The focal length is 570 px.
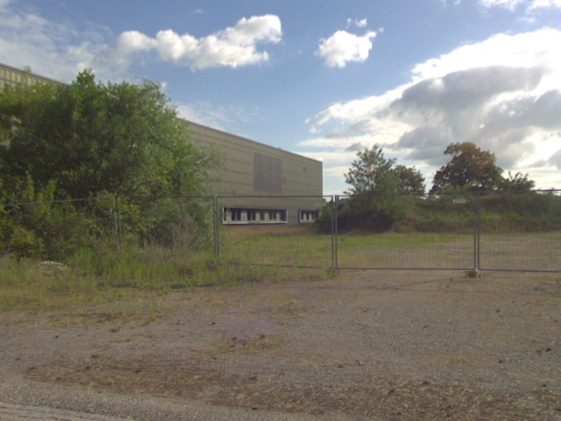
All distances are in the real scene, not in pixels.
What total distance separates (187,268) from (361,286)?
15.4 feet

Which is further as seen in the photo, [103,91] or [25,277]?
[103,91]

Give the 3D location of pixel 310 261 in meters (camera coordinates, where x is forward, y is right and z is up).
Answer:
(17.40, 0.94, -1.51)

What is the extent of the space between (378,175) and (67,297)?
139 feet

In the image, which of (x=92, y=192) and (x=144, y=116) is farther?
(x=144, y=116)

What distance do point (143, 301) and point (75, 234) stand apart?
7.96 metres

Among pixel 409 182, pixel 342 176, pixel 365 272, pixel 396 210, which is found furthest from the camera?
pixel 409 182

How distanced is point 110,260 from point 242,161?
160ft

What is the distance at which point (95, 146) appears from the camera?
19.6 meters

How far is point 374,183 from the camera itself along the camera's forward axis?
2078 inches

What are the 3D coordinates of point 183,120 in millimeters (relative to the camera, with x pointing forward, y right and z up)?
(23720, -3986, 3615)

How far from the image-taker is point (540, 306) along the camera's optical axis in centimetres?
904

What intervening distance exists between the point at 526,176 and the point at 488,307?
73.1m

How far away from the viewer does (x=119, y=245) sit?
17.3 m

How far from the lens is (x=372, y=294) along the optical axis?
35.4 ft

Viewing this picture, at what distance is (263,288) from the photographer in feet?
40.2

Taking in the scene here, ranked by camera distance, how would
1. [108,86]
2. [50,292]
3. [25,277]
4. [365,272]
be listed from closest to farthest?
1. [50,292]
2. [25,277]
3. [365,272]
4. [108,86]

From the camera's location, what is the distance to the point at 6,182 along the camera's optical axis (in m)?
18.3

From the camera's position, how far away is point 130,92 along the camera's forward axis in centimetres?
2138

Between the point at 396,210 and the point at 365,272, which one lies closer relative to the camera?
the point at 365,272

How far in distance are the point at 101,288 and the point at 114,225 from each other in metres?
7.73

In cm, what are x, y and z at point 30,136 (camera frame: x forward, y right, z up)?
(2207, -951, 271)

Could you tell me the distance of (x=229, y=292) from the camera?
37.5ft
